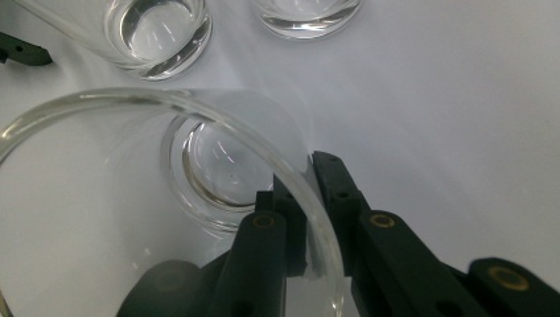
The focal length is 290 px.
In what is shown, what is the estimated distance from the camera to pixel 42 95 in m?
0.17

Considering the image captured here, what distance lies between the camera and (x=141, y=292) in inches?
2.08

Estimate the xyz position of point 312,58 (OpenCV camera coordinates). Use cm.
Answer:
(1.8, -5.4, 15.3)

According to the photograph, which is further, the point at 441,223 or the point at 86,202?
the point at 86,202

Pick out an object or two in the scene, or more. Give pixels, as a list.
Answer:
- glass wall (218, 172)

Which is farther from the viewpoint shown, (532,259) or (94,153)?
(94,153)

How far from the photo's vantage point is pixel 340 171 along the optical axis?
0.10 m

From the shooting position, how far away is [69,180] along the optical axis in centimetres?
16.3

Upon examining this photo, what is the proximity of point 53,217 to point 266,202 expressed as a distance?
0.14 meters

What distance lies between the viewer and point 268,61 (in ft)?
0.51

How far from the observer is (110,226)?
15.9 centimetres

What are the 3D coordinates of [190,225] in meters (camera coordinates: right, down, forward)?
(-0.049, 0.037, 0.159)

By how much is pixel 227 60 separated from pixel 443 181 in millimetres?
127

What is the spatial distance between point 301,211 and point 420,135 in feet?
0.28

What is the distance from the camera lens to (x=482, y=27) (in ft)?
0.47

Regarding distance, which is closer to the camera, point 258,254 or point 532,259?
point 258,254

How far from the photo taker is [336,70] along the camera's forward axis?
0.15 meters

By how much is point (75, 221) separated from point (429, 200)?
186mm
